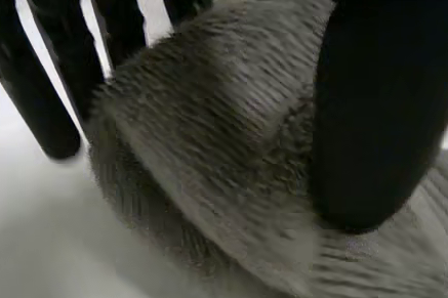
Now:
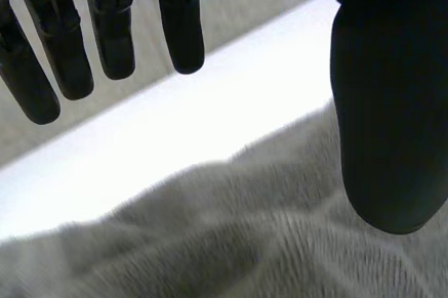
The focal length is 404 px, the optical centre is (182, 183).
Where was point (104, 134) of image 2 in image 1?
out of view
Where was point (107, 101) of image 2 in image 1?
out of view
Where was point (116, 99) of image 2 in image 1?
out of view
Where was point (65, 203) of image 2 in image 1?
out of view
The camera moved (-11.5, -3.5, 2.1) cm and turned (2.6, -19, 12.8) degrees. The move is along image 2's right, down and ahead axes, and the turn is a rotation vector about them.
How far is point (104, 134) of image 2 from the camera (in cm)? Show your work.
In image 1: out of view, so can't triangulate
Estimated depth ≈ 54.1 cm
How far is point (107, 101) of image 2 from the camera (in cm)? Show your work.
In image 1: out of view, so can't triangulate
Estimated depth ≈ 61.8 cm
